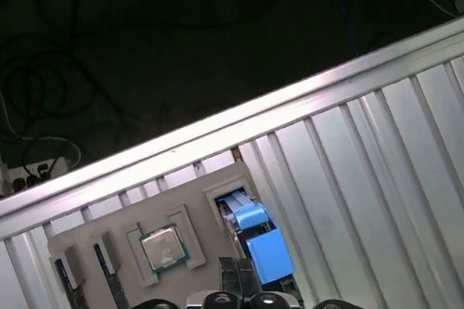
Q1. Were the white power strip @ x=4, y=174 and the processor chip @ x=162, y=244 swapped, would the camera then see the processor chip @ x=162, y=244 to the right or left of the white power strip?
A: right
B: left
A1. B

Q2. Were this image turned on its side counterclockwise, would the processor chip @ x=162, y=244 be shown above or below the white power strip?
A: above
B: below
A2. A

